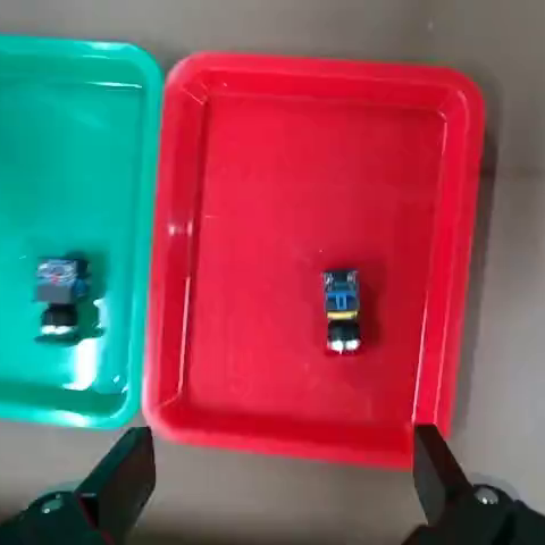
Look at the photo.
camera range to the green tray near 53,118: 39.9 centimetres
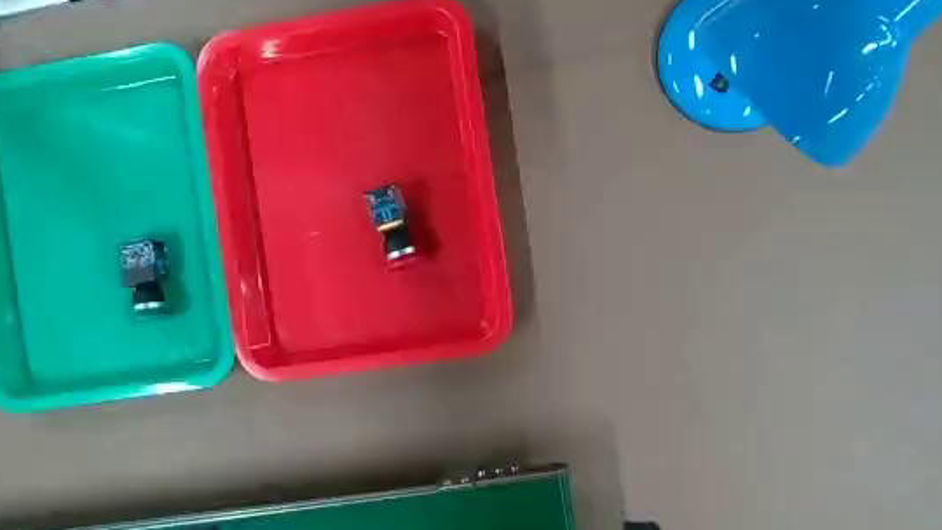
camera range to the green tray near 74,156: 67.7 centimetres
